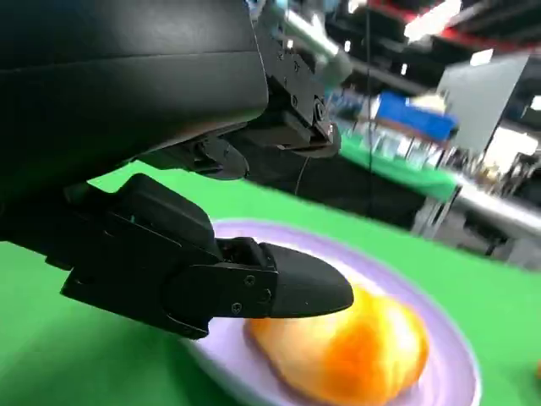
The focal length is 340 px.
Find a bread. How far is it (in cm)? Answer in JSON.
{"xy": [357, 355], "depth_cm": 14.6}
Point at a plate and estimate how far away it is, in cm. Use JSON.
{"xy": [228, 355], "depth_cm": 16.2}
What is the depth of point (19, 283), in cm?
16.5
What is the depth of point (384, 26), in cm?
552.8
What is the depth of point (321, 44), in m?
1.50
